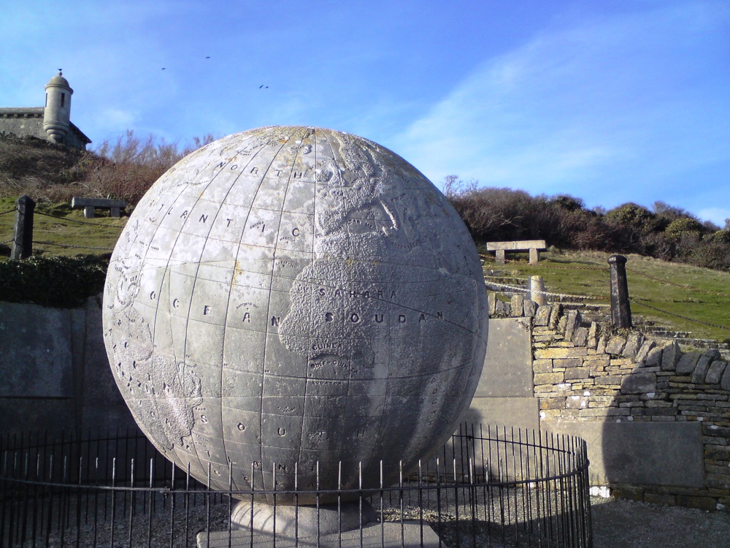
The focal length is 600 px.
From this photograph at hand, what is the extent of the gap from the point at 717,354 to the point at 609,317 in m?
4.59

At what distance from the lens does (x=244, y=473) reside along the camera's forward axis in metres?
4.64

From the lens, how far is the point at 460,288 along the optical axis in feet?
15.8

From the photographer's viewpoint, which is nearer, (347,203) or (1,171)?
(347,203)

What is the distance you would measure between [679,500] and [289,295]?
22.9 ft

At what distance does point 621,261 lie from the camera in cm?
1072

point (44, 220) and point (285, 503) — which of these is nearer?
point (285, 503)

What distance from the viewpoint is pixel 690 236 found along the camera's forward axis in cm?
3884

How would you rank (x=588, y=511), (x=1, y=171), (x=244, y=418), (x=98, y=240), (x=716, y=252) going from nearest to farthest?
(x=244, y=418) < (x=588, y=511) < (x=98, y=240) < (x=1, y=171) < (x=716, y=252)

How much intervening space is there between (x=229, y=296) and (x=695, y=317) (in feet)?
48.3

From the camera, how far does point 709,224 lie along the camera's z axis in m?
44.3

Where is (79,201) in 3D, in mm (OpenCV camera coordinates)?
(-10155, -2587, 21547)

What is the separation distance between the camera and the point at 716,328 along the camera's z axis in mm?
14211

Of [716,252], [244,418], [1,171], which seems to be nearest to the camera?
[244,418]

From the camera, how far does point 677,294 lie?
19.5 m

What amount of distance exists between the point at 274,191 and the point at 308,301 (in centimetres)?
92

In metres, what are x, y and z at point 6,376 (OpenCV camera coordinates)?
(-4.95, 1.41, 8.34)

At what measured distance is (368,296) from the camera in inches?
169

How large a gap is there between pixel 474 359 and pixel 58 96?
145ft

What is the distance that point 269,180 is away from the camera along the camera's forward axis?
182 inches

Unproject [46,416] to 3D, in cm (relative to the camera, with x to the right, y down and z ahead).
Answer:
(-453, 202, 859)

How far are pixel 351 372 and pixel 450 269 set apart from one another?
45.8 inches

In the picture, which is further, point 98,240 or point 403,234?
point 98,240
